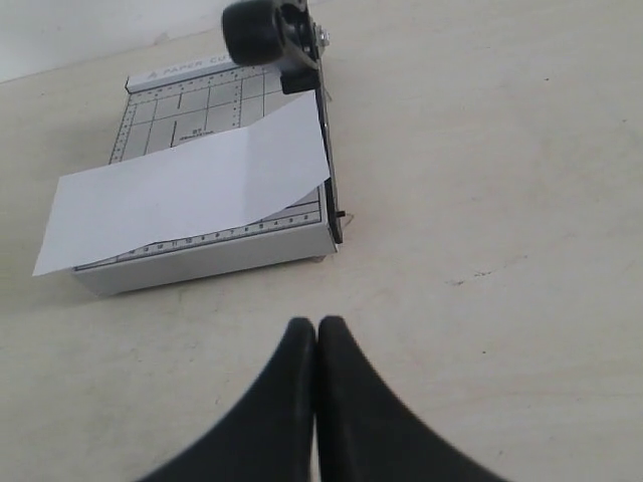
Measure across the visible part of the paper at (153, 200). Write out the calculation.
Real size ≈ 21.2 cm
Endpoints: (44, 238), (323, 143)
Size in the image = √((323 - 44)² + (238 - 143)²) = 295 px
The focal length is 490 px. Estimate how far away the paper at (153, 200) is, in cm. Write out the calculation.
Depth = focal length × real size / size in the image = 490 × 21.2 / 295 = 35.2 cm
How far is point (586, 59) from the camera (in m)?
0.404
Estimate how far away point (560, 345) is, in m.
0.268
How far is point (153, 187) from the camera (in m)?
0.373
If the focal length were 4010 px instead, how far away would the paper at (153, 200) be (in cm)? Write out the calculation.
Depth = focal length × real size / size in the image = 4010 × 21.2 / 295 = 288.2 cm
